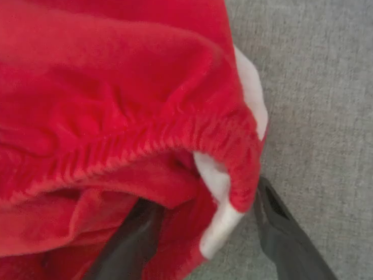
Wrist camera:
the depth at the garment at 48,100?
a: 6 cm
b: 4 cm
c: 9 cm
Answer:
c
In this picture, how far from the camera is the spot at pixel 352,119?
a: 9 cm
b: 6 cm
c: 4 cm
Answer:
a
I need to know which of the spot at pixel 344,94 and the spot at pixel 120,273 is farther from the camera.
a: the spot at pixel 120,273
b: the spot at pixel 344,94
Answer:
b
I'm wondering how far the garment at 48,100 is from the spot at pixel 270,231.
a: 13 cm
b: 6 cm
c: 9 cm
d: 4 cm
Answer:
c
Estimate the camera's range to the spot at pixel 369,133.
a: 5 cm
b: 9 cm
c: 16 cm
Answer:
b
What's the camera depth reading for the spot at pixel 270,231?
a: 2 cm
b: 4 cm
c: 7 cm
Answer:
c
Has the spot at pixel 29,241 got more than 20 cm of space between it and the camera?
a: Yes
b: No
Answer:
b
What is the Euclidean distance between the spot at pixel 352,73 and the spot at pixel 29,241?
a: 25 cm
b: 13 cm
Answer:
b
